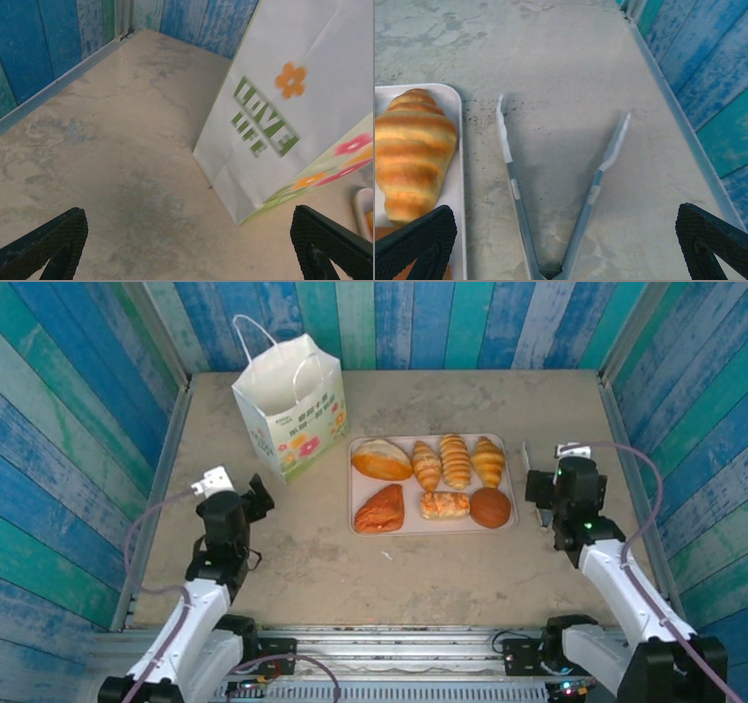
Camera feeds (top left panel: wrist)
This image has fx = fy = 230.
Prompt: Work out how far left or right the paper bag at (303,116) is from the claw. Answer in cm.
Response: Maybe 8.1 centimetres to the right.

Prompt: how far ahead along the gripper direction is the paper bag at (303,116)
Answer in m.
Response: Close to 0.081 metres.

